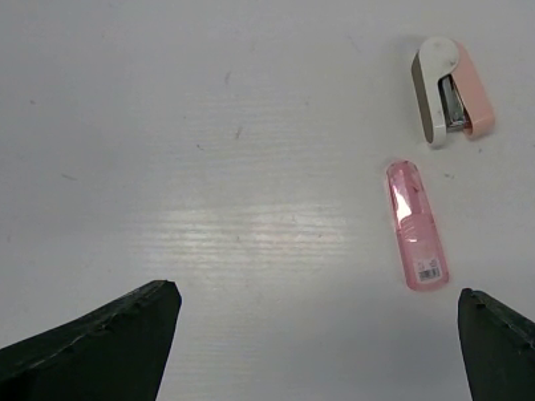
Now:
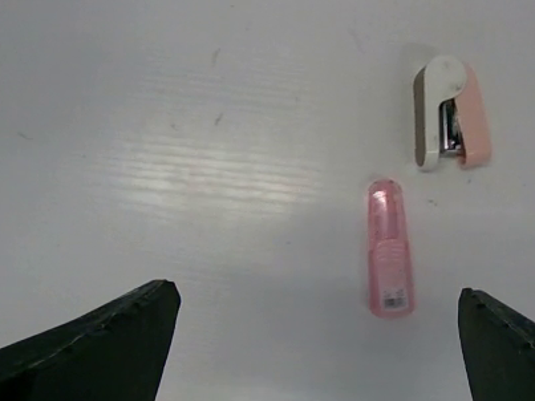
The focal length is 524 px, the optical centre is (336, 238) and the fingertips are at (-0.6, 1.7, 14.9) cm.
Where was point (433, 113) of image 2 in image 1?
[433, 90]
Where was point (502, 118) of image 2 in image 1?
[500, 88]
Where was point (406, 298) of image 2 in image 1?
[440, 268]
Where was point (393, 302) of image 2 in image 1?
[428, 273]
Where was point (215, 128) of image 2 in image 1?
[237, 141]
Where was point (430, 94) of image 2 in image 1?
[428, 74]
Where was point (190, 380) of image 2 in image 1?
[243, 388]
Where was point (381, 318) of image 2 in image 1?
[419, 291]
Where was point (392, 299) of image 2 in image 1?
[427, 271]
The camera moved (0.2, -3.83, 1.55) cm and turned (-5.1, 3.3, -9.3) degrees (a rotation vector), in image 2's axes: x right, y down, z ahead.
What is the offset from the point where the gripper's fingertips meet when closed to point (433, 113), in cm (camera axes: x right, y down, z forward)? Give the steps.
Same point in image 1: (433, 90)
Lens distortion: small
Without the rotation = (433, 90) rotated by (5.1, -3.3, 9.3) degrees = (431, 56)
Parallax in y = 56 - 113 = -57 px
Pixels from centre = 56 - 238 = -182 px
Depth = (focal length · move down - pixels from centre · move ahead) / parallax = (524 · (-3.83) - (-182) · 1.55) / (-57) = (-2006.92 - (-282.1)) / (-57) = -1724.82 / (-57) = 30.3 cm
Right of the camera = (x - centre x) · depth / focal length = (433 - 336) · 30.3 / 524 = 5.6 cm
Down from the camera = (y - centre y) · depth / focal length = (113 - 238) · 30.3 / 524 = -7.2 cm
From the fingertips = (right, down, depth) - fingertips = (5.6, -7.2, 30.3) - (-0.6, 1.7, 14.9) = (6.2, -8.9, 15.4) cm
Between the fingers? no
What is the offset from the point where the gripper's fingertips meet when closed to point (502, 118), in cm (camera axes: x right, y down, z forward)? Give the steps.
Same point in image 1: (500, 88)
Lens distortion: small
Without the rotation = (500, 88) rotated by (5.1, -3.3, 9.3) degrees = (497, 66)
Parallax in y = 66 - 118 = -52 px
Pixels from centre = 66 - 238 = -172 px
Depth = (focal length · move down - pixels from centre · move ahead) / parallax = (524 · (-3.83) - (-172) · 1.55) / (-52) = (-2006.92 - (-266.6)) / (-52) = -1740.32 / (-52) = 33.5 cm
Right of the camera = (x - centre x) · depth / focal length = (502 - 336) · 33.5 / 524 = 10.6 cm
Down from the camera = (y - centre y) · depth / focal length = (118 - 238) · 33.5 / 524 = -7.7 cm
From the fingertips = (right, down, depth) - fingertips = (10.6, -7.7, 33.5) - (-0.6, 1.7, 14.9) = (11.2, -9.4, 18.6) cm
Between the fingers? no
